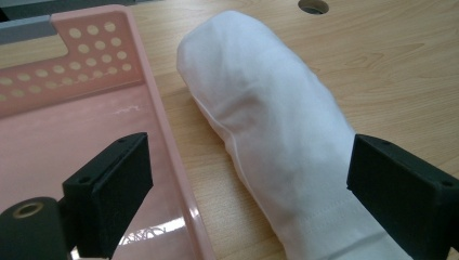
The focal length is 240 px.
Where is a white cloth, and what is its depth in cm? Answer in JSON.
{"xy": [269, 106], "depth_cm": 15.8}
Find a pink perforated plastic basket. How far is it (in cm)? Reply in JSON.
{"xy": [80, 100], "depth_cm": 25.3}
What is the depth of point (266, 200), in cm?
15.4
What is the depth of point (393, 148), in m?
0.08
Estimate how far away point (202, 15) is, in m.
0.35
